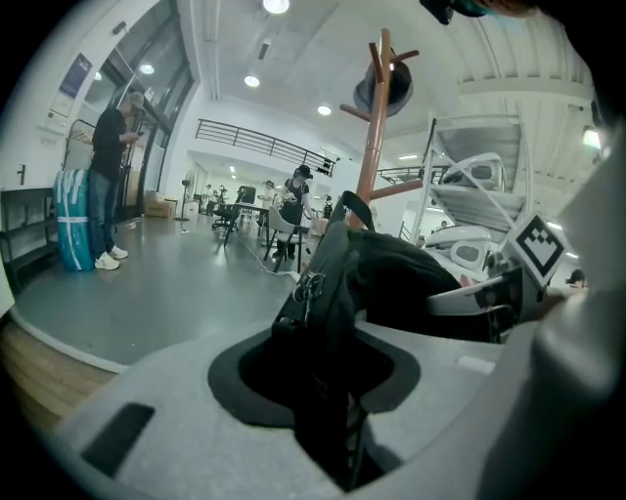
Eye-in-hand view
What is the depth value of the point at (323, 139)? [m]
About 5.62 m.
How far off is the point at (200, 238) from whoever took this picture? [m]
About 2.36 m.
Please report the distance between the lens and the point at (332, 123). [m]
Its depth is about 4.93 m.
